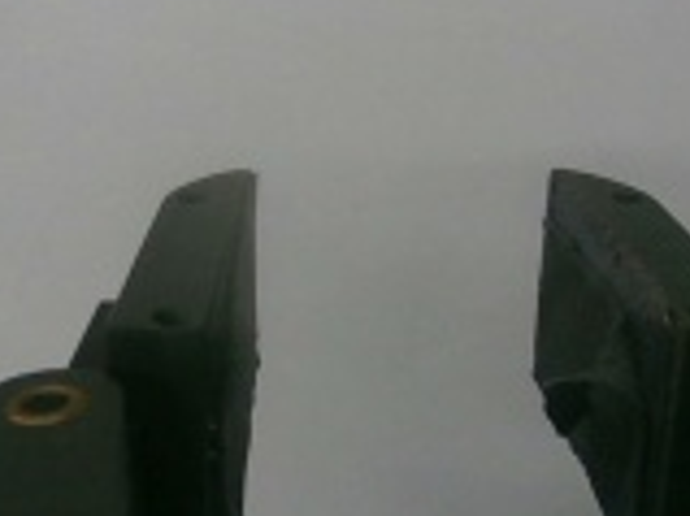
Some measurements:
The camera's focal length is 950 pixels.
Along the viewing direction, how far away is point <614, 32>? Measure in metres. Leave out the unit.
0.189

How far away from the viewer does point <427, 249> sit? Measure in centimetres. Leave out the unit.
16.9

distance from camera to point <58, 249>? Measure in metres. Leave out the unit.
0.189

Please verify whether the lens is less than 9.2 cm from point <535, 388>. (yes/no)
No.

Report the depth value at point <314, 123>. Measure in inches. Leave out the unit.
7.6

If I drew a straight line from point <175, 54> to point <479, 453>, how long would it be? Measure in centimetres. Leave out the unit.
11.9

